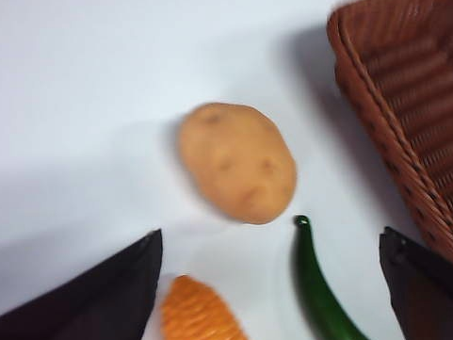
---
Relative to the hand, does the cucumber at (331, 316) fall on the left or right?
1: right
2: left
1
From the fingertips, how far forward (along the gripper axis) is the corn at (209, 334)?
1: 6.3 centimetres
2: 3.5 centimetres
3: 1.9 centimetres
1
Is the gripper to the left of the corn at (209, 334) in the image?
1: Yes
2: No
2
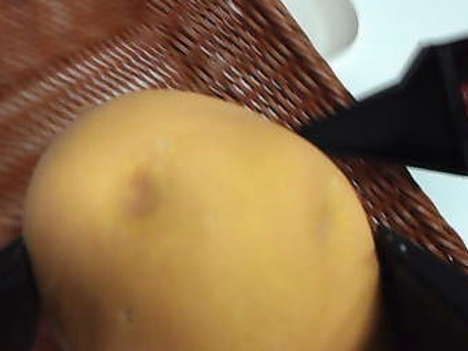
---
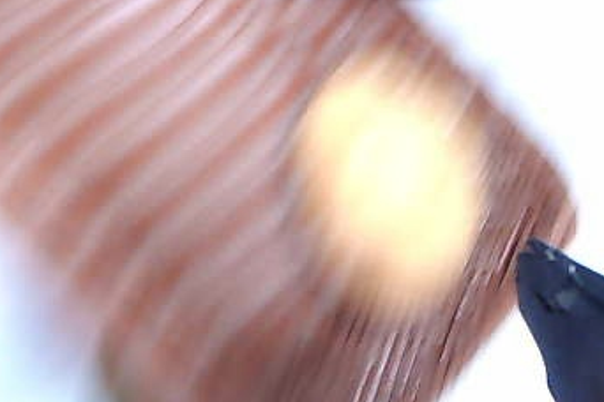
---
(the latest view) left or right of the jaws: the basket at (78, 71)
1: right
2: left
2
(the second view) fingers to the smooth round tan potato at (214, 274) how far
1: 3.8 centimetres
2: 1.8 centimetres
1
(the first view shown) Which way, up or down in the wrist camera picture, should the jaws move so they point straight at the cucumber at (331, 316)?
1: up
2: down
2
